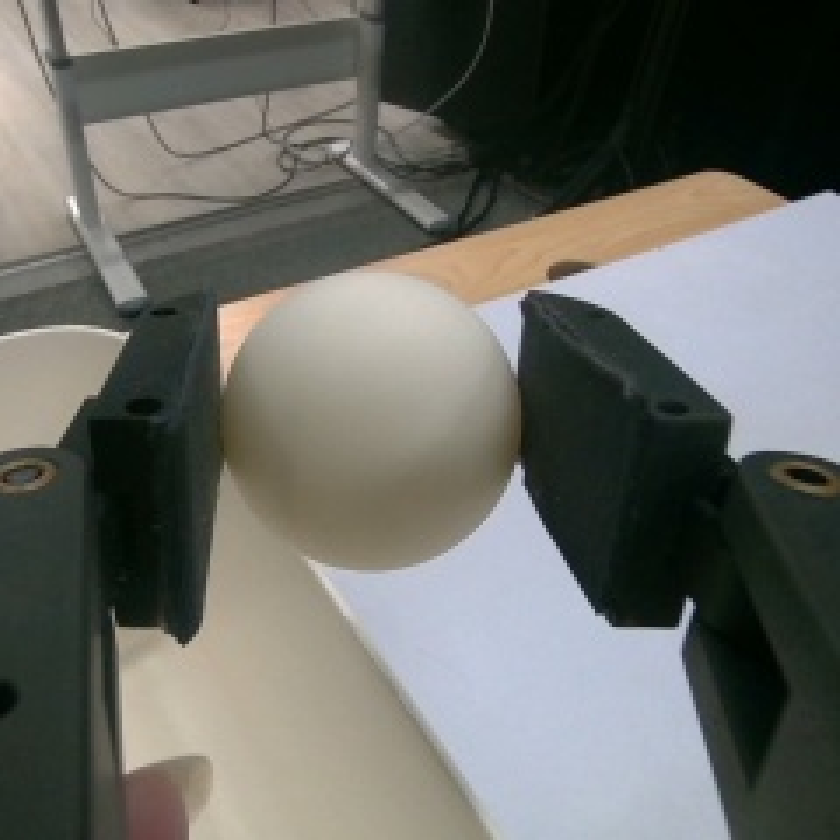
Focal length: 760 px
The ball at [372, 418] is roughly 4.3cm across.
